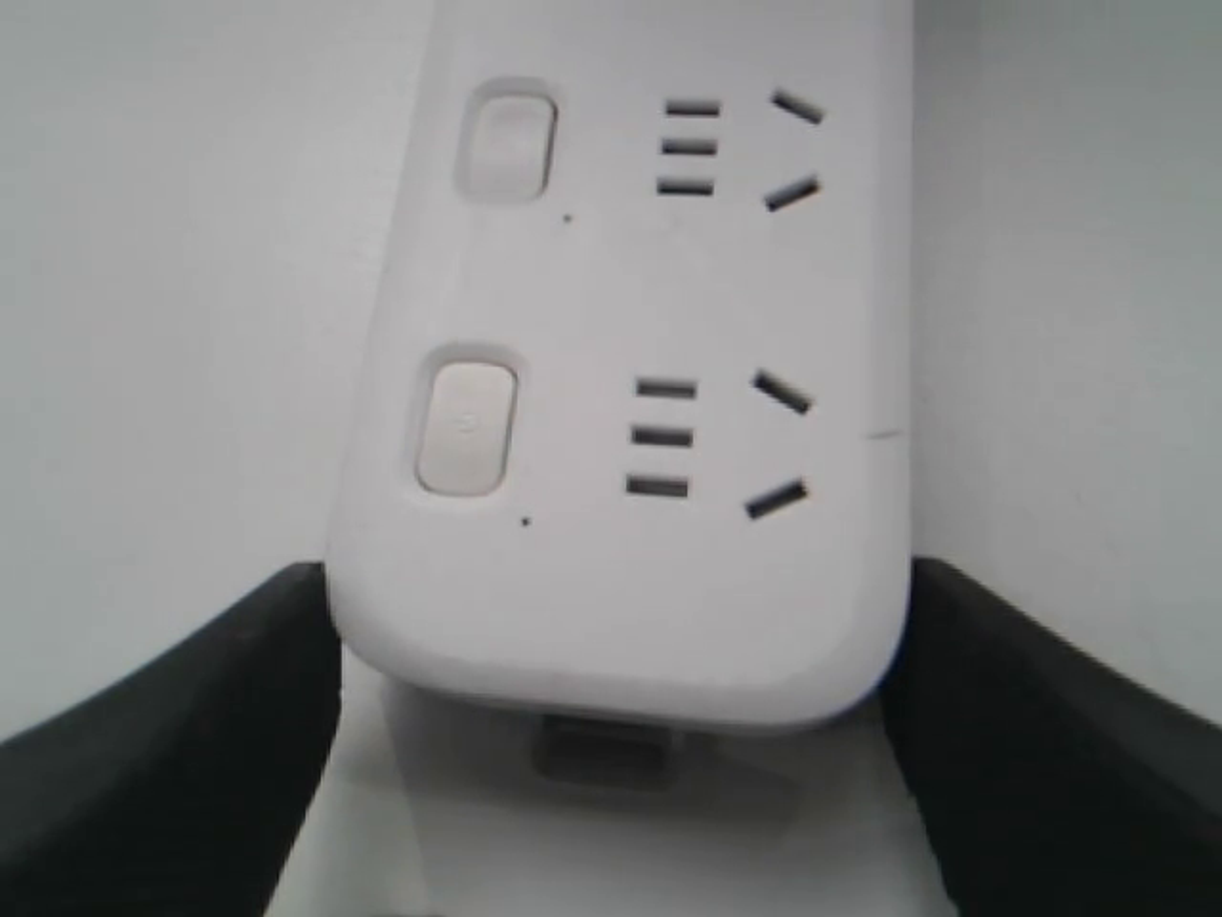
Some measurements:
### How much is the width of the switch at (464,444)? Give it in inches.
0.4 inches wide.

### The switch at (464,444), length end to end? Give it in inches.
About 0.7 inches, I think.

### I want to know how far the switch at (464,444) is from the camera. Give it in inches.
4.6 inches or so.

